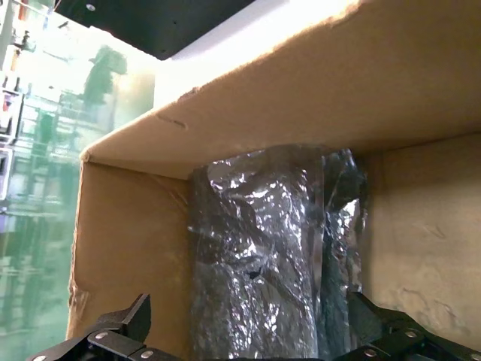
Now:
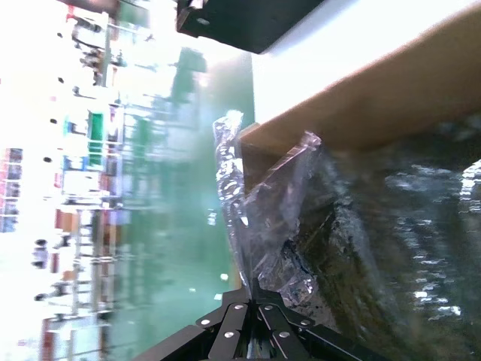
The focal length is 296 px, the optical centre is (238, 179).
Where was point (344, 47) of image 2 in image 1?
hidden
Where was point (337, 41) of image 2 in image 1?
[235, 59]
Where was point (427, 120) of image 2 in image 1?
[303, 152]
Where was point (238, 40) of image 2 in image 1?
[136, 39]
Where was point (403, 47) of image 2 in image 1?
[258, 57]
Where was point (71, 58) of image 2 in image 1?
out of view
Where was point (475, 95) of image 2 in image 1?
[344, 132]
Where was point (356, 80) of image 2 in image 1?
[213, 93]
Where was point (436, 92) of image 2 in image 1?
[306, 122]
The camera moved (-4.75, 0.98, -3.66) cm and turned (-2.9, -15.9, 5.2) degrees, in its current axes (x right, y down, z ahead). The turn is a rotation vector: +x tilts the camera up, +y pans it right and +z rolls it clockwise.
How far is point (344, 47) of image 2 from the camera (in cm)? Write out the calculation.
Match in image 1: hidden, so can't triangulate
Depth ≈ 37.3 cm
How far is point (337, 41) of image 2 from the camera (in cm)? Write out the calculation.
Match in image 1: (235, 59)
Lens distortion: small
With the camera's turn undone = (235, 59) rotated by (2.9, 15.9, -5.2) degrees = (307, 34)
Shift in x = 307 - 337 = -30 px
Pixels from centre = 307 - 238 = 69 px
Depth = (focal length × move right - pixels from centre × move ahead) / shift = (296 × (-4.75) - 69 × (-3.66)) / (-30) = (-1406 - (-252.54)) / (-30) = -1153.46 / (-30) = 38.4 cm
